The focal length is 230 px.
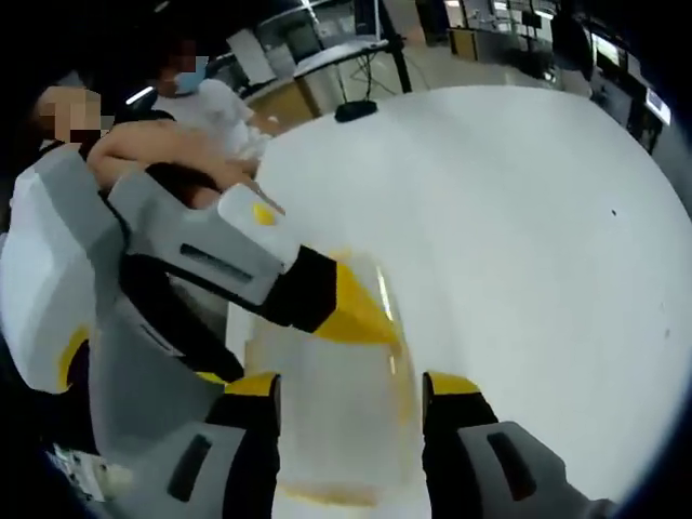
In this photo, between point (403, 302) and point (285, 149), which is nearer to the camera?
point (403, 302)

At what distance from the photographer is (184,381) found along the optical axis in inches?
8.07

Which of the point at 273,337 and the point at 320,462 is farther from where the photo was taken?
the point at 273,337

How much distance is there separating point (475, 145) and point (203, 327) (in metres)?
0.414

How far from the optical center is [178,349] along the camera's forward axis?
4.01 inches

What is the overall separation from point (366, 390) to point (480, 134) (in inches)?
16.55

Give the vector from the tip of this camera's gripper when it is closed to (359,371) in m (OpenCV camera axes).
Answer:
(-0.002, 0.042, 0.069)

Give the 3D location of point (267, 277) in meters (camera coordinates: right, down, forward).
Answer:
(-0.025, 0.003, 0.068)

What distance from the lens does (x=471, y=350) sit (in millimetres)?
173

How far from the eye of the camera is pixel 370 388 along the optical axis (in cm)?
18.6

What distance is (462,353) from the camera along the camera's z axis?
17.5 cm

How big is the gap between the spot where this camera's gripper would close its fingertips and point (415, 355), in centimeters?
8.1

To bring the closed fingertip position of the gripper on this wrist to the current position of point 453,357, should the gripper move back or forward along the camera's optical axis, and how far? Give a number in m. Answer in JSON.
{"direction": "forward", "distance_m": 0.048}

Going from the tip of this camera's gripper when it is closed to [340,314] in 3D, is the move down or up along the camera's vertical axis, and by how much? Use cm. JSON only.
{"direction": "up", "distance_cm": 4.0}

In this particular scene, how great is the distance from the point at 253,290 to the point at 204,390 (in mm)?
266

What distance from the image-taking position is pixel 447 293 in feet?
0.675

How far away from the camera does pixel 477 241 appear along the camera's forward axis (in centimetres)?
21.9

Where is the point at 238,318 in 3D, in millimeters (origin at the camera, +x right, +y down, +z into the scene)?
(-146, 68, 270)

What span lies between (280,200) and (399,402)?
335mm

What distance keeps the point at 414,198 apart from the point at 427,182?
35 millimetres

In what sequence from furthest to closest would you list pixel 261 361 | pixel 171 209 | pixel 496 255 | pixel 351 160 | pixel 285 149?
1. pixel 285 149
2. pixel 351 160
3. pixel 261 361
4. pixel 496 255
5. pixel 171 209

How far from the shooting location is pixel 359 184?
0.316m

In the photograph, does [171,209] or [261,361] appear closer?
[171,209]

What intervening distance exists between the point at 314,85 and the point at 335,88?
0.175 m

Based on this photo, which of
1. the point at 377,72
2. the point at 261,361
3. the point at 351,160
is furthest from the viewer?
the point at 377,72

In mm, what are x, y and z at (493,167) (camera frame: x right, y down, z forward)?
(207, -144, 261)

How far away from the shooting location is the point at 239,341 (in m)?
0.253
